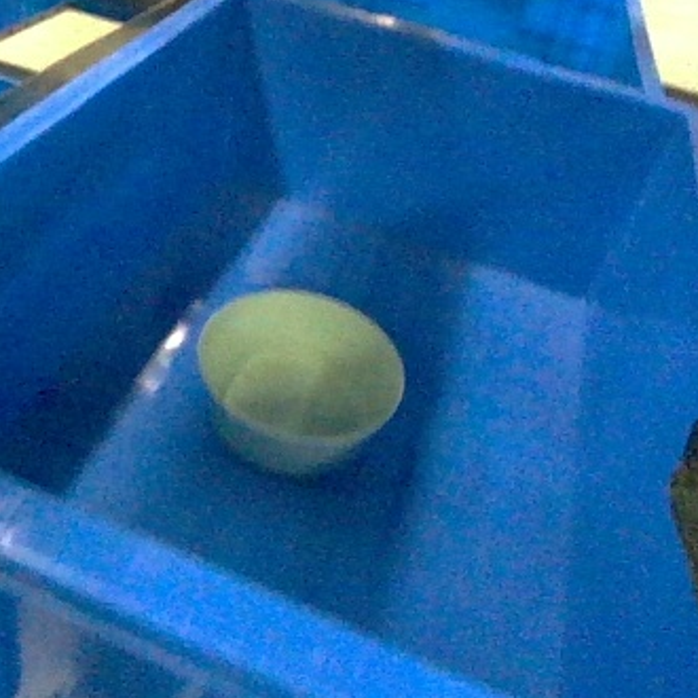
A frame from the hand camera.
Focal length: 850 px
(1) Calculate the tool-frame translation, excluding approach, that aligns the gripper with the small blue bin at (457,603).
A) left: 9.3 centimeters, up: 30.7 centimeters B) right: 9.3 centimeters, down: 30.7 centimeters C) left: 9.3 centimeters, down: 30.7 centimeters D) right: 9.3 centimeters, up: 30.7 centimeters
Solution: B)
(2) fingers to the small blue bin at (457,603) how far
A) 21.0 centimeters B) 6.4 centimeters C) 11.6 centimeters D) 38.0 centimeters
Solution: D)
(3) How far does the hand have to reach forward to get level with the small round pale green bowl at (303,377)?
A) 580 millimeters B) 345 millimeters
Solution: B)
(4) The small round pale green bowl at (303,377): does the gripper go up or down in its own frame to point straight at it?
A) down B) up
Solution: A)
